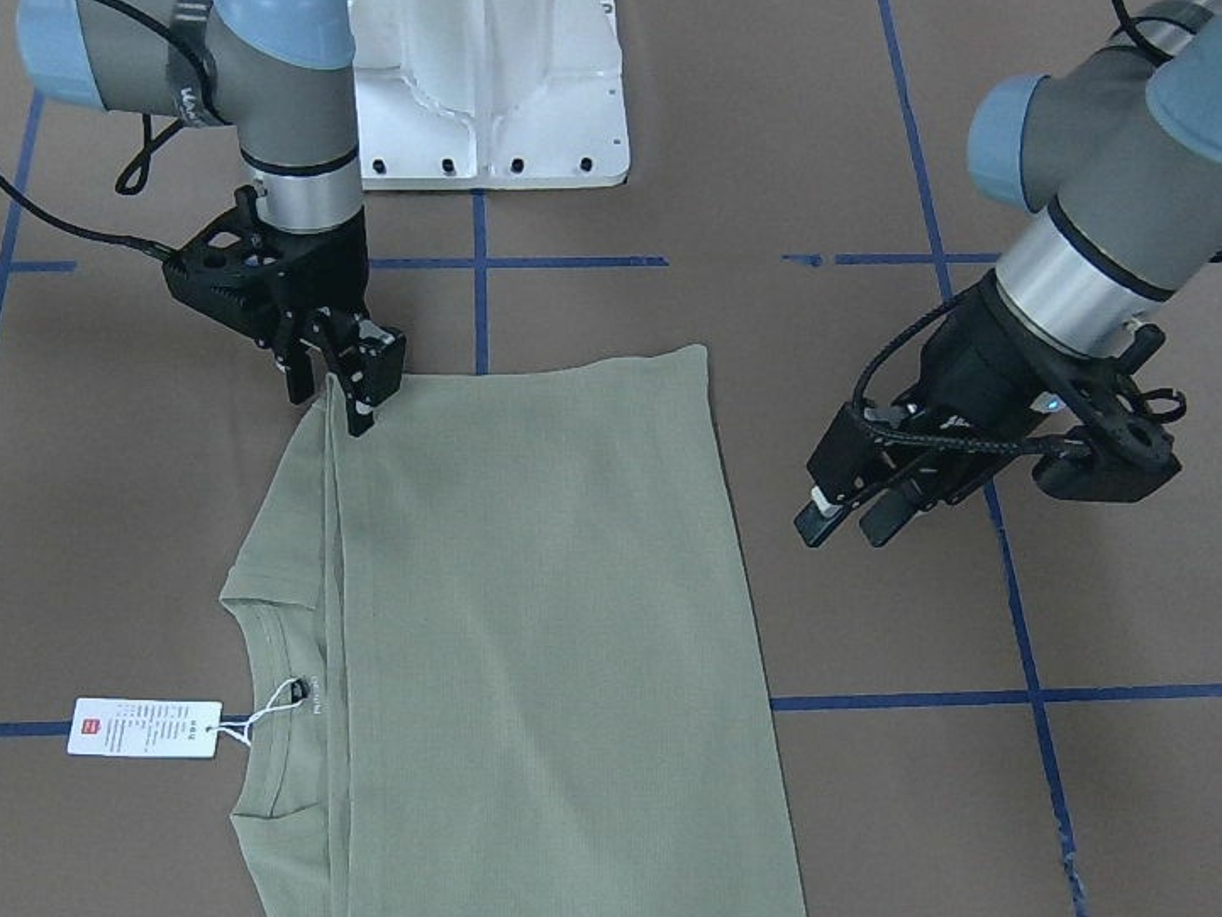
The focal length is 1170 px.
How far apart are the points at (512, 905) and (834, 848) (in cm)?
22.5
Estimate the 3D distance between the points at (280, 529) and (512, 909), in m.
0.329
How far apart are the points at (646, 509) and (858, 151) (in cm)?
43.1
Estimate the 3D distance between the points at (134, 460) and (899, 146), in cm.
72.8
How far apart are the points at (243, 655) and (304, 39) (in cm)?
41.3
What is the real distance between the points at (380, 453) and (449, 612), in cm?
14.4
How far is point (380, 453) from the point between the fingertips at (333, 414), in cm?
5.0
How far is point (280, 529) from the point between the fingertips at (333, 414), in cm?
10.2
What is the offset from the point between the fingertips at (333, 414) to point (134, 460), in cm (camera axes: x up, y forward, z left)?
-3.6, -0.7, 15.2
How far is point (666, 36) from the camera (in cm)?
112.1
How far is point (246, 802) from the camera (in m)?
0.799
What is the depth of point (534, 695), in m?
0.829
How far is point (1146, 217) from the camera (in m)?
0.524
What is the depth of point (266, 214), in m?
0.749
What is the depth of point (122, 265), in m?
0.974
